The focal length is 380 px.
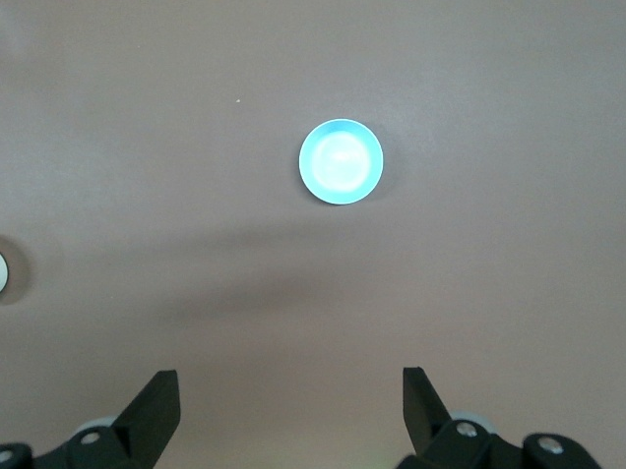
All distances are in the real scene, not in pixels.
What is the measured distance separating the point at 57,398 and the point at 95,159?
43.8 cm

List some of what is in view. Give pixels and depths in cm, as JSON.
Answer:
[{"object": "blue bowl", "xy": [341, 161], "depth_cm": 58.4}]

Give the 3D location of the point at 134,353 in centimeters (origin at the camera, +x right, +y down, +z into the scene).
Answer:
(-31.1, 20.8, 66.1)

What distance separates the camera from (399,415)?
65.5 centimetres

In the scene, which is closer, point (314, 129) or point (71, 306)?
point (314, 129)

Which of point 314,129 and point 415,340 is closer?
point 314,129

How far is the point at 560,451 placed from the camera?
3.56 inches

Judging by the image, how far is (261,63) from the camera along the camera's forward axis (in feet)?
1.87

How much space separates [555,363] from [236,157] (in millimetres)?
623

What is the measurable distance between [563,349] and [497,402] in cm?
14.1

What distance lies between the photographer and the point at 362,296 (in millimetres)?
623

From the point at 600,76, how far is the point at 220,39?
1.840 feet

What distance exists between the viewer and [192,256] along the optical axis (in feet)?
2.05

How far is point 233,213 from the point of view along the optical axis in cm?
61.0

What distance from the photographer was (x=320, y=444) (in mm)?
673

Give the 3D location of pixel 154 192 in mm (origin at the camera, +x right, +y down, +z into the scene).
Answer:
(-255, -68, 611)

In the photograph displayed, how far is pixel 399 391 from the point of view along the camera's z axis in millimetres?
647
